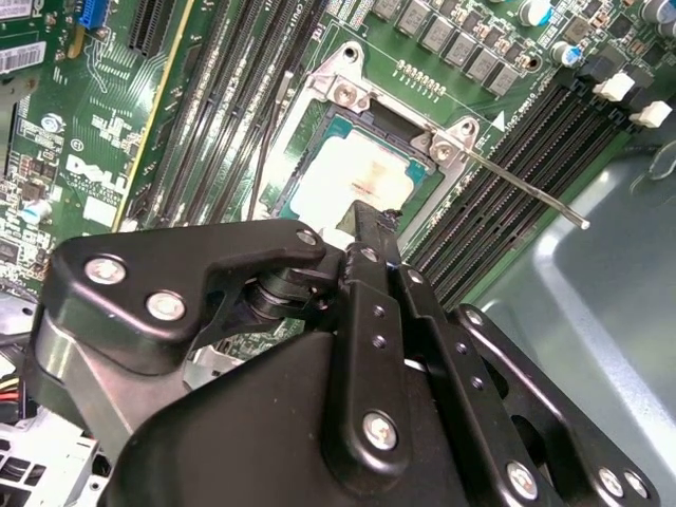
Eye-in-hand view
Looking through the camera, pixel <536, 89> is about 6in away.
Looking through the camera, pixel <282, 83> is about 6in away.
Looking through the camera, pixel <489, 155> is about 7in away.
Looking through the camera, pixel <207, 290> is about 3in away.
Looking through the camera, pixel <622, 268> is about 6in away.
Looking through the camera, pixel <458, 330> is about 4in away.
